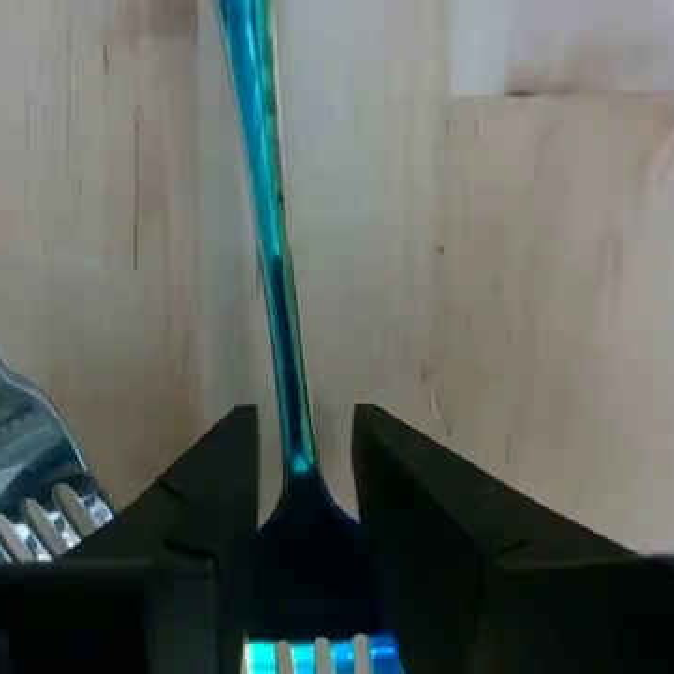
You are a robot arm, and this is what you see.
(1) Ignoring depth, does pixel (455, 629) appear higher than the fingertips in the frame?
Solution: no
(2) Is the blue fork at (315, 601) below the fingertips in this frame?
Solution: yes
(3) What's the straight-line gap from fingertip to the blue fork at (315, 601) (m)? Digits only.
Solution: 0.027
